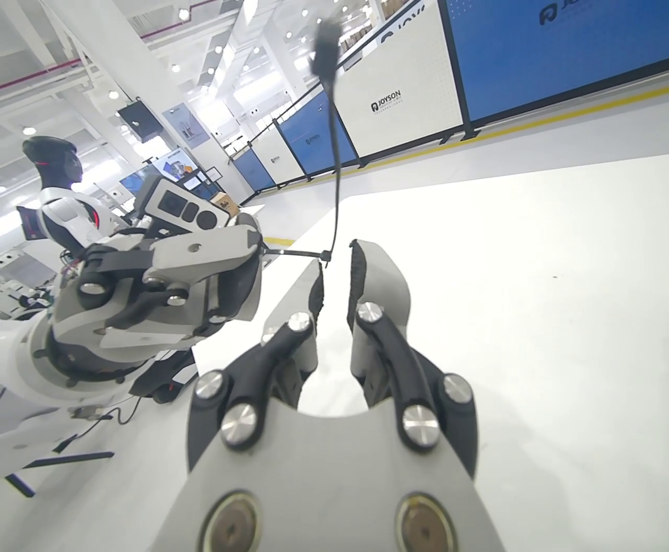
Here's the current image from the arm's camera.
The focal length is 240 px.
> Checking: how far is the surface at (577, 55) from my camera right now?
It's roughly 5.4 ft from the lens.
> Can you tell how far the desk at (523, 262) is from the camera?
Around 0.9 ft.
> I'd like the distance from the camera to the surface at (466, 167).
Its depth is about 6.4 ft.
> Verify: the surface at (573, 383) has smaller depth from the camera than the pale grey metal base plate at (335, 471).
No.
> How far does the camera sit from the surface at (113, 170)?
Approximately 13.6 ft.
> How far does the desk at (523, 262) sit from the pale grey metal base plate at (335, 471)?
They're about 1.0 ft apart.
